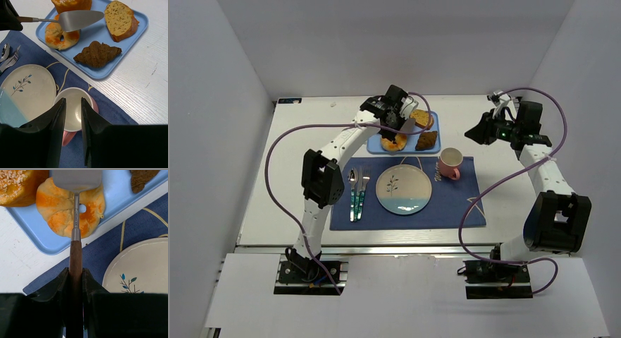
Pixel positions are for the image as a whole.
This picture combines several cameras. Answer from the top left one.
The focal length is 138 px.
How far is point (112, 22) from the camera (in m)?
0.366
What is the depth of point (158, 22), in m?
0.353
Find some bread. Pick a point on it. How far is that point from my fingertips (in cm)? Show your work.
Where the fingertips would meet: at (73, 101), depth ≈ 14.9 cm
Bread: at (120, 19), depth ≈ 35.8 cm
Forward = object depth − fingertip depth = 35.8 − 14.9 = 20.9 cm
Right of the fingertips ≈ 11.4 cm
Down from the fingertips ≈ -19.2 cm
Total distance = √(forward² + right² + down²) = √(20.9² + 11.4² + (-19.2)²) = 30.6 cm
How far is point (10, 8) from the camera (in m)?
0.280
